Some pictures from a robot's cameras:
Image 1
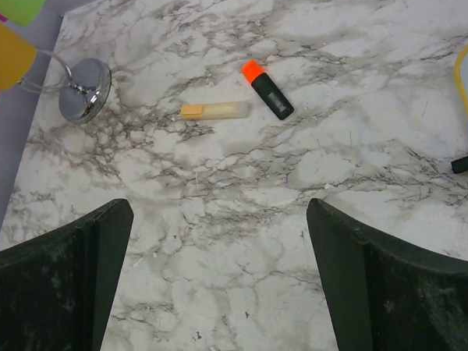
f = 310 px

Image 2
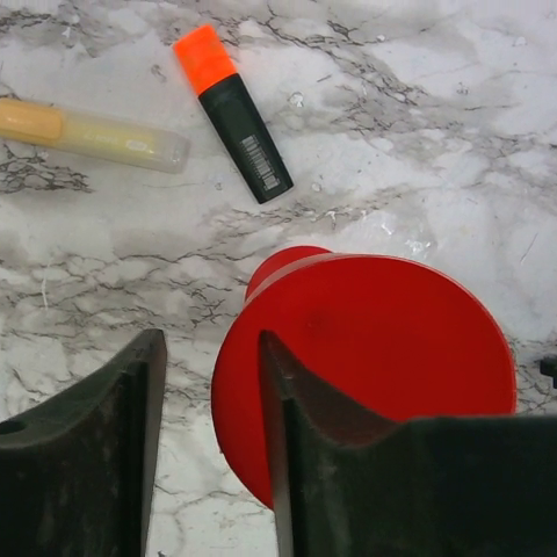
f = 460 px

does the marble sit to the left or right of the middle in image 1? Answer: right
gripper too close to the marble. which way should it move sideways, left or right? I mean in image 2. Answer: left
